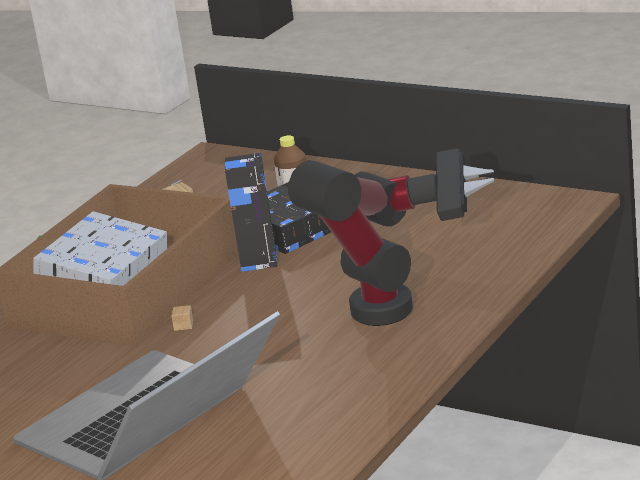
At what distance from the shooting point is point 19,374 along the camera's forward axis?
3.126 metres

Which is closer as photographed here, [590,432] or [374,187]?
[374,187]

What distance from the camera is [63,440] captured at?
287.8 centimetres

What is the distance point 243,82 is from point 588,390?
41.01 inches

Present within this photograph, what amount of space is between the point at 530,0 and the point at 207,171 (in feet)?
9.450

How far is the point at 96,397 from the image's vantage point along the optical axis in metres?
2.992

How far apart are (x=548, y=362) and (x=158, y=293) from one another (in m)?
1.027

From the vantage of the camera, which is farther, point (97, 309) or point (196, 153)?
point (196, 153)

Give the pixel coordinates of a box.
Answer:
(101, 250)

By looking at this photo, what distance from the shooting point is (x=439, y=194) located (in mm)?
3270

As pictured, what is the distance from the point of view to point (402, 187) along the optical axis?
3.290 m

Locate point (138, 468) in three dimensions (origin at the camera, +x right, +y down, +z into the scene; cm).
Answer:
(-29.5, 37.1, 279.3)

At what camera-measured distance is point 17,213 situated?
5372mm

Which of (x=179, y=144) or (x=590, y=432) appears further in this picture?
(x=179, y=144)

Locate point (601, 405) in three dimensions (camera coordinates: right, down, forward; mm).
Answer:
(622, 365, 3795)

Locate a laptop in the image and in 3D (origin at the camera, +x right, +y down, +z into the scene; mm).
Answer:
[149,418], at (-270, 282, 2718)

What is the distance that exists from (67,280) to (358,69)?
310.3 cm

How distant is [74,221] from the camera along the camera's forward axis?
3.442m

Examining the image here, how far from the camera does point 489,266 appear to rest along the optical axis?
128.92 inches
